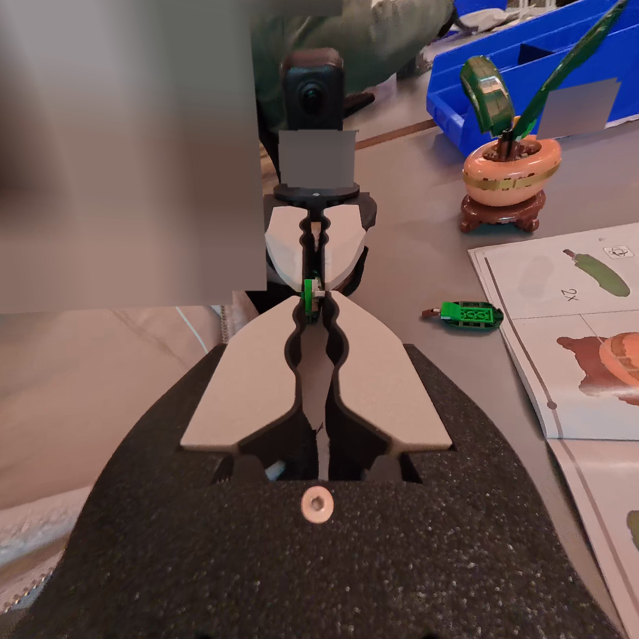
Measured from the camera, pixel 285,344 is 9.4 cm away.
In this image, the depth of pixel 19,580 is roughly 11.2 cm.
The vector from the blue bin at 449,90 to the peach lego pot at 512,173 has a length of 37.7 cm.
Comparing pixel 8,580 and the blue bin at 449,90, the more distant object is the blue bin at 449,90.
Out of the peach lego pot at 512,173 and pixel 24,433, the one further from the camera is the peach lego pot at 512,173.
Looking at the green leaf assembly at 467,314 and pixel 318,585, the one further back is the green leaf assembly at 467,314.
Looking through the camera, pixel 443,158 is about 45.3 cm away.
